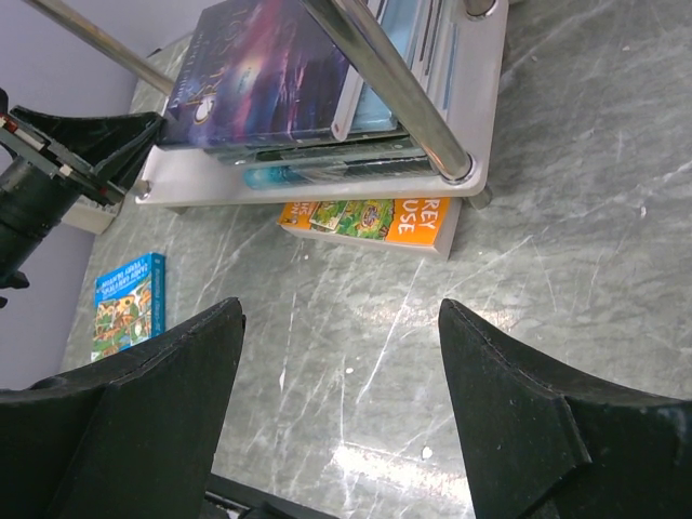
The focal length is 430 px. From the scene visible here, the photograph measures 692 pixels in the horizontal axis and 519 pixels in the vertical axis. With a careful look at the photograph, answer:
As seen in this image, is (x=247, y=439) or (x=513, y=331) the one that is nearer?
(x=513, y=331)

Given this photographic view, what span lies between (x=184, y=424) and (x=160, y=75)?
640mm

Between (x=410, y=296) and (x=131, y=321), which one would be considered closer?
(x=410, y=296)

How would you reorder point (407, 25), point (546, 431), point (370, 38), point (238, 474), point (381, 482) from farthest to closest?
point (238, 474)
point (381, 482)
point (407, 25)
point (370, 38)
point (546, 431)

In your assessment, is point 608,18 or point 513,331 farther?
point 608,18

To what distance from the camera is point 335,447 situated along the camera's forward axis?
413 mm

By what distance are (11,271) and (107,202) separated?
0.10 metres

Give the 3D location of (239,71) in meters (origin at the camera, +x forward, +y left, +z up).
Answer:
(0.351, 0.095, 0.154)

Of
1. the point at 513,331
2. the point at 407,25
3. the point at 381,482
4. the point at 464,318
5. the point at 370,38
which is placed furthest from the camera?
the point at 381,482

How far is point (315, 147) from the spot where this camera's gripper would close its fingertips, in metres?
0.23

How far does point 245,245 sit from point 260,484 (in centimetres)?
28.2

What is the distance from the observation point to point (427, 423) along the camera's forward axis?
1.223ft

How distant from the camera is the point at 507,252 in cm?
37.5

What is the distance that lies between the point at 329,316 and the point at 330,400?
8.7 cm

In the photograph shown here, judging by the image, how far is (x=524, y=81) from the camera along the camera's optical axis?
410 millimetres

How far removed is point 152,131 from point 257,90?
13.1 cm

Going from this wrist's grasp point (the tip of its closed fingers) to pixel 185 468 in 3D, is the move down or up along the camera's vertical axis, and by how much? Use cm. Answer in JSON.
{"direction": "down", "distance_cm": 3.2}

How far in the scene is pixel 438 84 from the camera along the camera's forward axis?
13.81 inches

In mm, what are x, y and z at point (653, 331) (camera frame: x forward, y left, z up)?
(305, -217, -54)

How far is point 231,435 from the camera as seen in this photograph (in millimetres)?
487

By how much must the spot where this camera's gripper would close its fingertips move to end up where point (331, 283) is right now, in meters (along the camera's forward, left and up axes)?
(0.319, 0.020, -0.011)

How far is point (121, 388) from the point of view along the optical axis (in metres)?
0.07

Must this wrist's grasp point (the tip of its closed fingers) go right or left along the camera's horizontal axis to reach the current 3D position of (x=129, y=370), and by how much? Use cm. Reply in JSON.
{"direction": "left", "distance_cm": 3.9}

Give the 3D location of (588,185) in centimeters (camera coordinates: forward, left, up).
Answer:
(35.4, -19.7, 6.0)

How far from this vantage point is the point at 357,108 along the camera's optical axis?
0.30 metres

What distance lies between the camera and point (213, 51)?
15.10 inches

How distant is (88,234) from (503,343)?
88.4 cm
